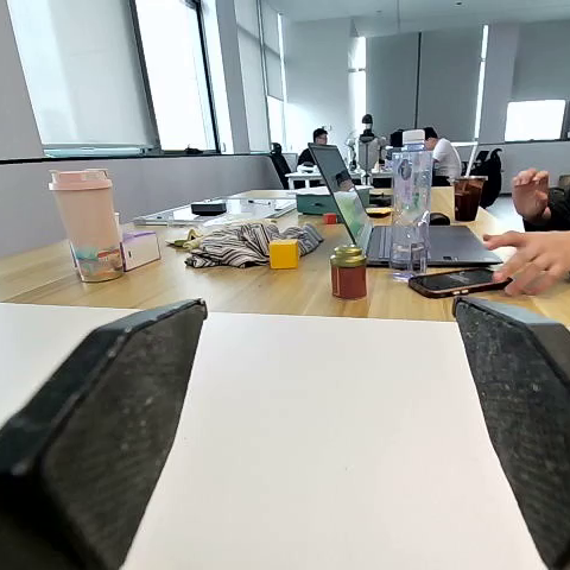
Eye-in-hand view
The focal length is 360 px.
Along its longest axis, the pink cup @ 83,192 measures 18.2cm.
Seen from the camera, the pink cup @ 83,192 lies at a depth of 59.1cm.
